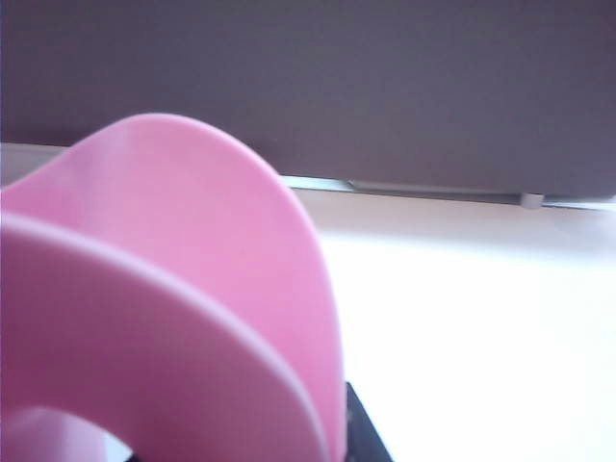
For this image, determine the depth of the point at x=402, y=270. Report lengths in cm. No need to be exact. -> 43cm.
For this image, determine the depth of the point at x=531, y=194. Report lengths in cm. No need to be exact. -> 54cm.
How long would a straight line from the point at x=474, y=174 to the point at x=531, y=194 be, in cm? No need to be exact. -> 8cm.
